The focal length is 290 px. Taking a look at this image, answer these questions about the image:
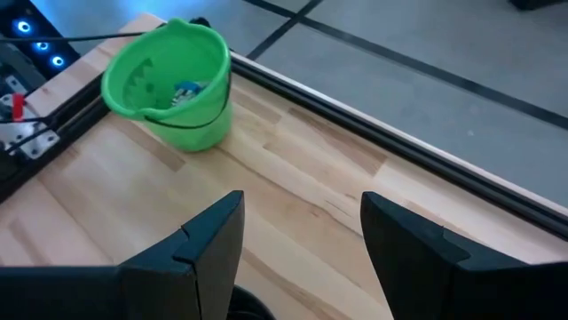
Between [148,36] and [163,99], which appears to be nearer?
[148,36]

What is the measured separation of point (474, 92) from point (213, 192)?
155.9 centimetres

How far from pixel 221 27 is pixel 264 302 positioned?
6.503ft

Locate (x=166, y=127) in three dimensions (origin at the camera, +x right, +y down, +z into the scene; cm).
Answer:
(-14.4, -3.7, 35.7)

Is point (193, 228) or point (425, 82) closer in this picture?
point (193, 228)

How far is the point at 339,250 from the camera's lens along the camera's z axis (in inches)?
14.16

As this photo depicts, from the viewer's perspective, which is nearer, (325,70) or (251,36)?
(325,70)

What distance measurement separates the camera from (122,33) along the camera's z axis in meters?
0.623

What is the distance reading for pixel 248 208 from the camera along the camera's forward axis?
40.1 centimetres

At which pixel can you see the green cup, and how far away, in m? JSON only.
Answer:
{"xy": [169, 84], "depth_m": 0.459}

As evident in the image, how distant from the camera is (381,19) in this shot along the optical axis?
72.07 inches

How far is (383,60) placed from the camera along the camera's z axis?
5.415 feet

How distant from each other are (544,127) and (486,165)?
0.364 metres

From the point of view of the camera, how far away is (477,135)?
52.87 inches

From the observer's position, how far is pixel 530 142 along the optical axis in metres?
1.296

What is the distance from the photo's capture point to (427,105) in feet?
4.791

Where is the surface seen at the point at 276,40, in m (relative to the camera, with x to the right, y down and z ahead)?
(-0.040, -0.748, 1.840)
